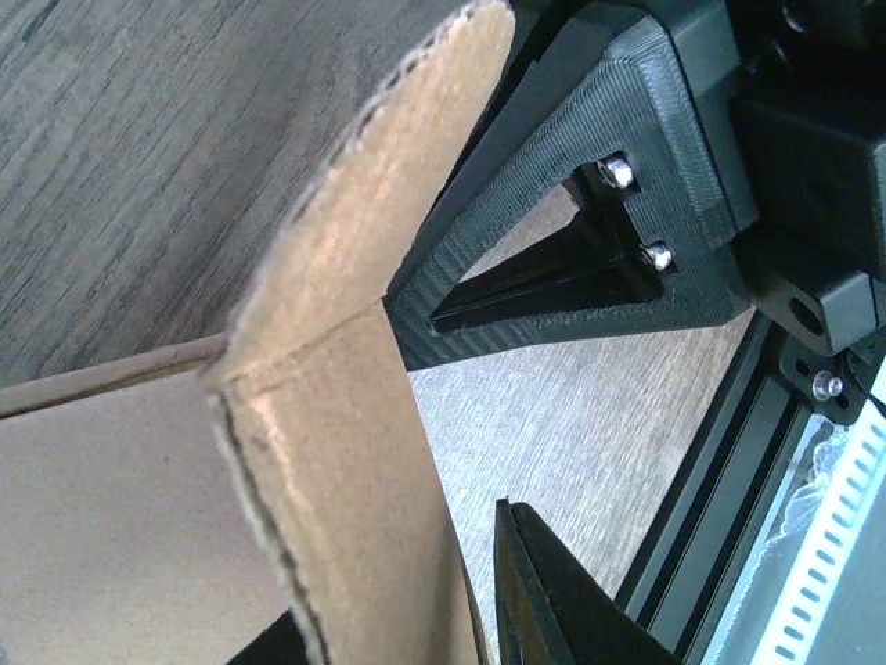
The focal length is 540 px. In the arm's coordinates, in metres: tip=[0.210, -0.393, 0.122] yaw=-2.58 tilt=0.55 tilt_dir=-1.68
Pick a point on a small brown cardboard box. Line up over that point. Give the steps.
Small brown cardboard box: pixel (112, 495)
Spot straight below the gripper: (344, 428)
Gap right in the picture ≈ -0.074 m
Gap up in the picture ≈ -0.015 m
Picture right, in the arm's axes = (cos(yaw), sin(yaw)) = (cos(-2.58), sin(-2.58)) = (-0.846, -0.533)
Picture up, in the arm's axes = (-sin(yaw), cos(yaw)) = (0.533, -0.846)
Move = gap right × picture right + gap up × picture up = -0.074 × (-0.846, -0.533) + (-0.015) × (0.533, -0.846) = (0.055, 0.052) m
New position = tip + move = (0.210, -0.393) + (0.055, 0.052) = (0.265, -0.341) m
Length of the move = √(0.055² + 0.052²) = 0.076 m
Already lined up (within 0.02 m)? 0.076 ≥ 0.02, so no
